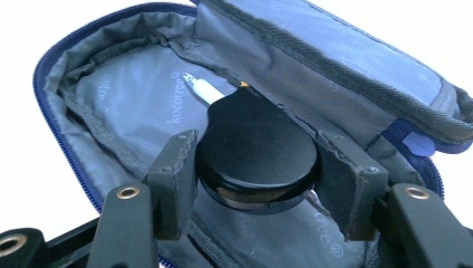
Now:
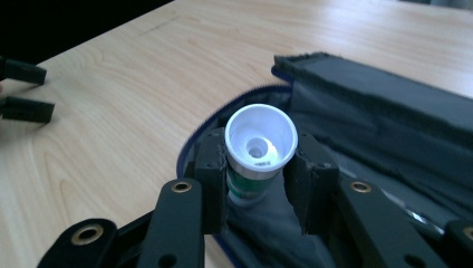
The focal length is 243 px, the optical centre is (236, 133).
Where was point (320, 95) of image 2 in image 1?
[222, 20]
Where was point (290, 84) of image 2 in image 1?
[195, 5]
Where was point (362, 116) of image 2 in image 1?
[257, 46]
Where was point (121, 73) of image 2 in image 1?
out of view
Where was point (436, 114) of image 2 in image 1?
[319, 46]
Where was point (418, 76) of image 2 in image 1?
[347, 16]
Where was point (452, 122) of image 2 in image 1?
[329, 55]
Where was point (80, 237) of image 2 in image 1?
on the gripper
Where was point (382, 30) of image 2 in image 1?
out of view
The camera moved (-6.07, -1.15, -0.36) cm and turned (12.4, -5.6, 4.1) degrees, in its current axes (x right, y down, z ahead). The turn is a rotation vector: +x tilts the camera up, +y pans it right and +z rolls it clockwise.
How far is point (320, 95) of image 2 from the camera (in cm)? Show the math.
In image 1: (222, 20)
Lens distortion: small
Without the rotation = (222, 20) rotated by (-12.4, 5.6, -4.1) degrees = (240, 79)
Parallax in x = 240 − 320 = -80 px
Pixels from centre = 240 − 236 = 4 px
Depth = (focal length × move right − pixels from centre × move ahead) / parallax = (243 × (-6.07) − 4 × (-0.36)) / (-80) = (-1475.01 − (-1.44)) / (-80) = -1473.57 / (-80) = 18.4 cm
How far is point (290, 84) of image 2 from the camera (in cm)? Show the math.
In image 1: (195, 5)
Lens distortion: small
Without the rotation = (195, 5) rotated by (-12.4, 5.6, -4.1) degrees = (215, 69)
Parallax in x = 215 − 290 = -75 px
Pixels from centre = 215 − 236 = -21 px
Depth = (focal length × move right − pixels from centre × move ahead) / parallax = (243 × (-6.07) − (-21) × (-0.36)) / (-75) = (-1475.01 − 7.56) / (-75) = -1482.57 / (-75) = 19.8 cm
